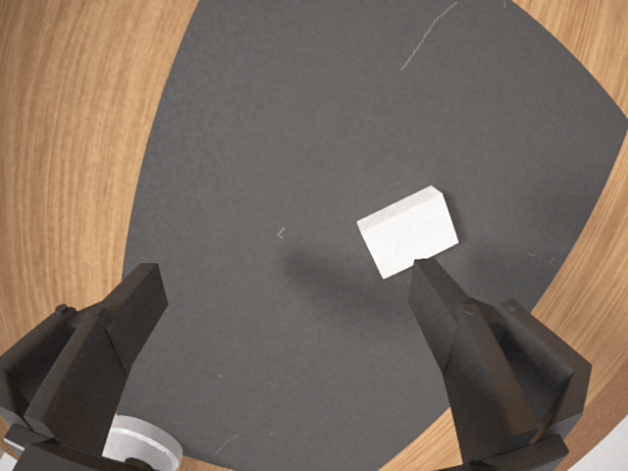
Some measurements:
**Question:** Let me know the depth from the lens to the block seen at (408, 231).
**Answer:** 16.6 centimeters

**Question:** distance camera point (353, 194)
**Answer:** 17.4 centimeters

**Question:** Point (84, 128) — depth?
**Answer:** 15.6 centimeters

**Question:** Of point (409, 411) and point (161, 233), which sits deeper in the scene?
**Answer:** point (409, 411)

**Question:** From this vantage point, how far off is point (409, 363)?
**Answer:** 22.6 centimeters

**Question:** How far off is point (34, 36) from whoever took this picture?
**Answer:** 12.8 centimeters

